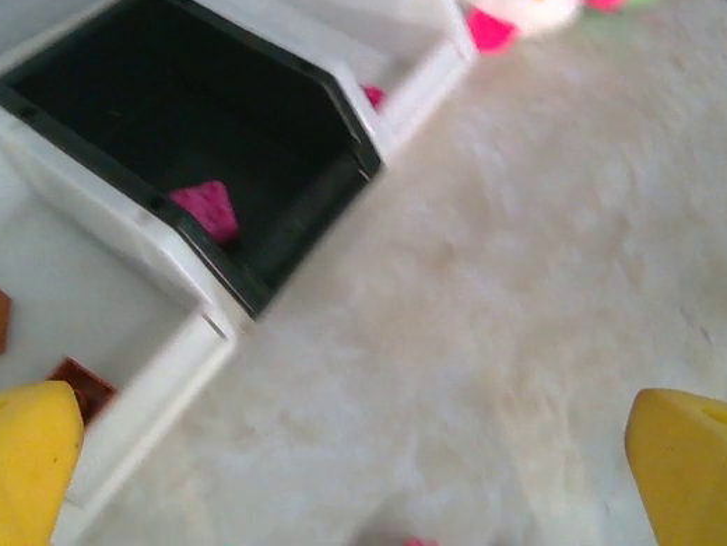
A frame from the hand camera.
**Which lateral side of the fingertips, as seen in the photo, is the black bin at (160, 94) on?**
Left

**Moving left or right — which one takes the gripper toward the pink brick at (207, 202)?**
Left

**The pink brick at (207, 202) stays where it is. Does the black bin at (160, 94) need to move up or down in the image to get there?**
Down

